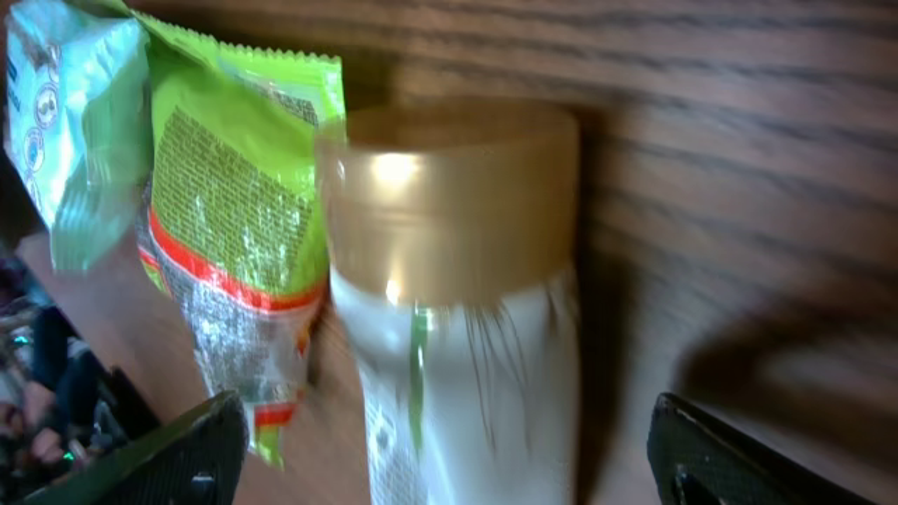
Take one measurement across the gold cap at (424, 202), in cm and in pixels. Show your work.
Actual size ≈ 5.0 cm
Endpoints: (324, 202), (575, 202)
Size in pixels = 575 - 324 = 251 px
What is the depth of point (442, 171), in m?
0.076
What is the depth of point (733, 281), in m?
0.086
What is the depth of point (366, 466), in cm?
20.7
